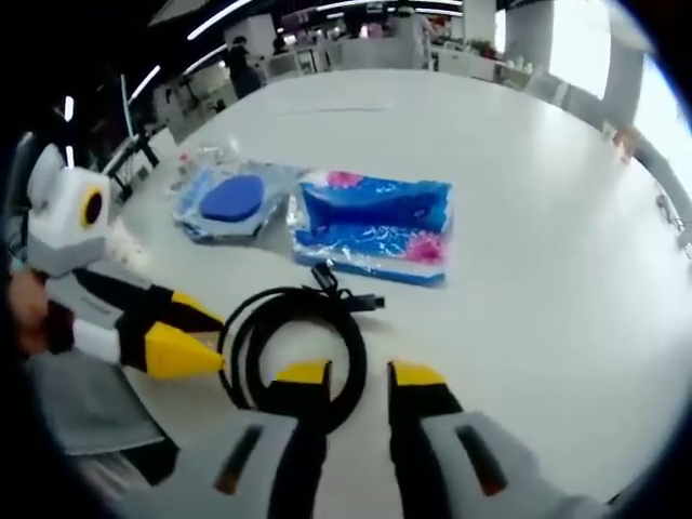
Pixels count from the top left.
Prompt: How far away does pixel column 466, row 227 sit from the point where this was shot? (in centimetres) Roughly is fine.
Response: 19 centimetres

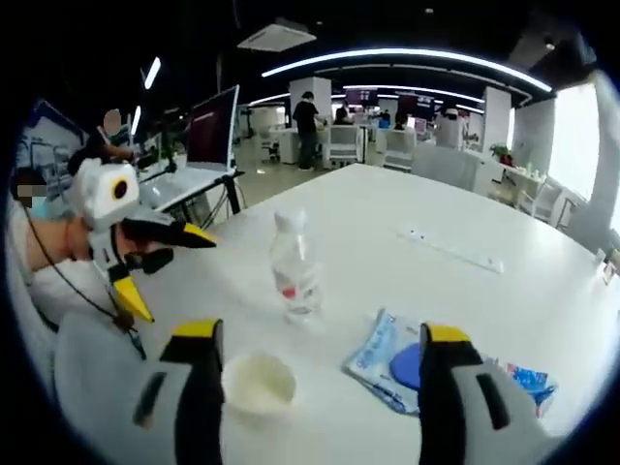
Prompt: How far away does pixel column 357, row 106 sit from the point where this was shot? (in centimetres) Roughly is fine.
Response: 301 centimetres

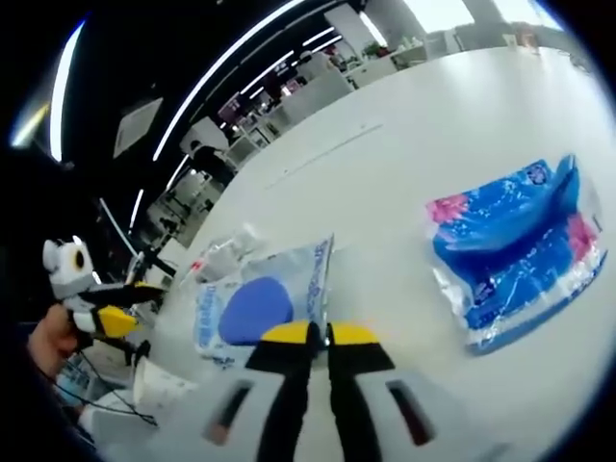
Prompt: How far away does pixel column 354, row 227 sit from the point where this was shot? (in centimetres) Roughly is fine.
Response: 19 centimetres

